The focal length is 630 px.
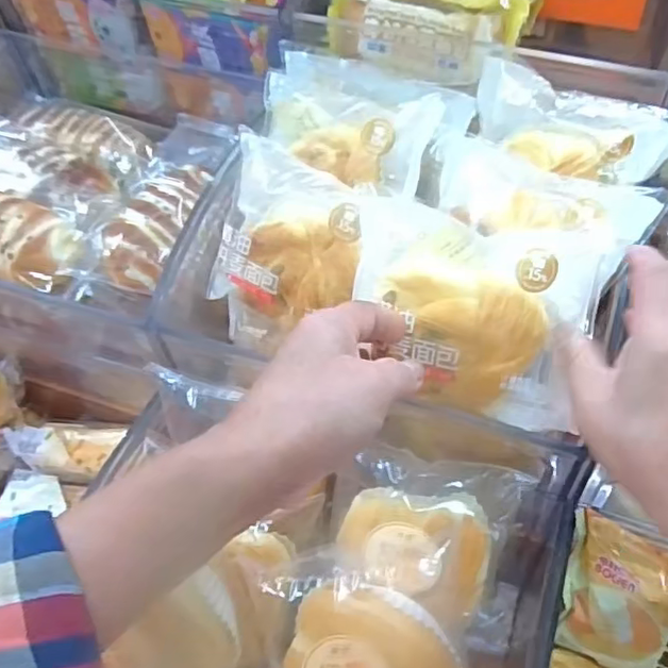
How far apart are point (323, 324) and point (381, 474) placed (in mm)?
139

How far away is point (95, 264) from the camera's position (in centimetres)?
51.7

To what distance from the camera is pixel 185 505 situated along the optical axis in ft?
0.801

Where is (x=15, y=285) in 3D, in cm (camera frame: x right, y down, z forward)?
(-23.8, -3.5, 51.0)

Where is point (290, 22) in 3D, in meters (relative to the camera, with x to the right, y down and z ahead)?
(-0.030, -0.241, 0.507)

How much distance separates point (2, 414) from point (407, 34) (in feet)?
1.487

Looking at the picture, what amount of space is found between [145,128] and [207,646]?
1.607ft

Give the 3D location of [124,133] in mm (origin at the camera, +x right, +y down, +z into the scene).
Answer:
(-188, -183, 611)

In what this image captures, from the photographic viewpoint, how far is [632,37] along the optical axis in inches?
24.81

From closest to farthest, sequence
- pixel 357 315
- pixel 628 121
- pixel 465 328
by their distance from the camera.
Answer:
pixel 357 315 < pixel 465 328 < pixel 628 121

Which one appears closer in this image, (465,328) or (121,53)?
(465,328)

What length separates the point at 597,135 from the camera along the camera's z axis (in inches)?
16.38

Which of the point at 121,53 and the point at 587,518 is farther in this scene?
the point at 121,53

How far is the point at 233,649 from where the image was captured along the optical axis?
14.78 inches

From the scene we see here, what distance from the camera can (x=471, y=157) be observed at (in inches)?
17.08

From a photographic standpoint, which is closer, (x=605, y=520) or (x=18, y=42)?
(x=605, y=520)

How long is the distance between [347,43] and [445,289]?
0.827 ft

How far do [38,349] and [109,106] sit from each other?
0.855ft

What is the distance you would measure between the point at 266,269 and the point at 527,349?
183 millimetres

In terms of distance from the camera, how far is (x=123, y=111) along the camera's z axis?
2.179 feet

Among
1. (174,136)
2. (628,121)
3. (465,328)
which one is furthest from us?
(174,136)

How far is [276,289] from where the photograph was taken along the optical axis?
432 mm

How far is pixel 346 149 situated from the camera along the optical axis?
1.540 feet
